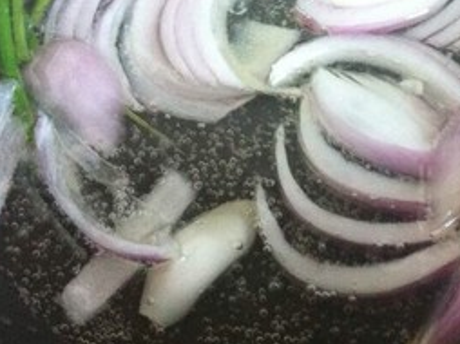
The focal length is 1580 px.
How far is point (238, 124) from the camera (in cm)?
41.3
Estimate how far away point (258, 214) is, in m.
0.397
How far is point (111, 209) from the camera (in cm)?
39.9
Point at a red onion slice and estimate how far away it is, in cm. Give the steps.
Location: (359, 272)
Edges: (268, 248), (448, 270)
Apparent size = sqrt((448 - 268)^2 + (270 - 248)^2) = 181 px
Real size: about 4.4 cm
Distance = focal length * real size / apparent size = 1580 * 4.4 / 181 = 38.4 cm
